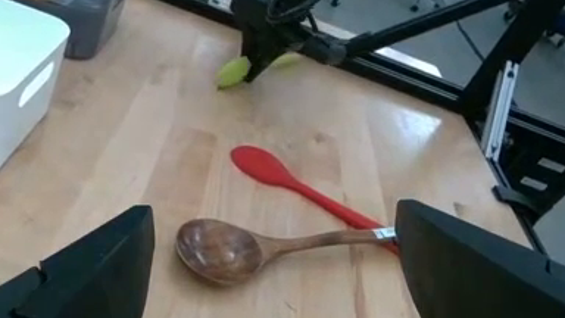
Measure the sideways offset of the golden wooden spoon at <225, 251> from the jaws. I need it in inches. Answer in a sentence.
=> The side offset from the fingertips to the golden wooden spoon at <225, 251> works out to 0.5 inches to the left.
Please say distance from gripper finger tip until the red utensil at <258, 162>. I need it in inches. Answer in a sentence.
=> The red utensil at <258, 162> lies roughly 14.3 inches from the fingertips.
To point directly at the golden wooden spoon at <225, 251>, which way does the arm need to shift in the wrist camera view, upward or downward? Answer in a sentence.
=> Per the wrist feed, pointing the jaws at the golden wooden spoon at <225, 251> needs a move down.
